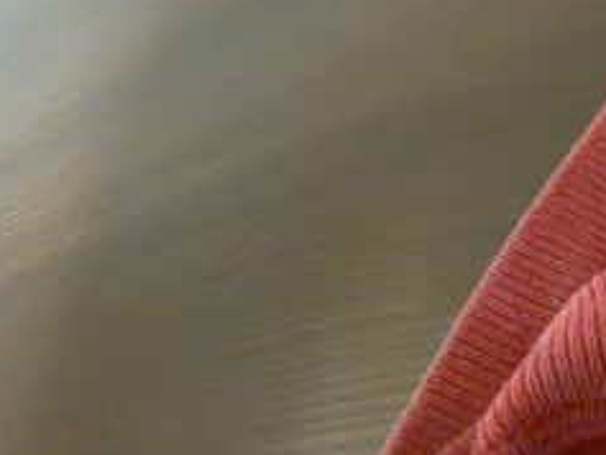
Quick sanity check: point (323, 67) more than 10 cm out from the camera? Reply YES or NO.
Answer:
YES
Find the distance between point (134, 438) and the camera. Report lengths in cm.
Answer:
27.0 cm
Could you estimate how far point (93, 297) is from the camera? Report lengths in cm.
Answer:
28.4 cm
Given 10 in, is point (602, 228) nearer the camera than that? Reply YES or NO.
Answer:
YES
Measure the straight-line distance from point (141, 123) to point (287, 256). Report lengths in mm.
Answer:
73 mm
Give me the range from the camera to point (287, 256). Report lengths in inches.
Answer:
8.4 in
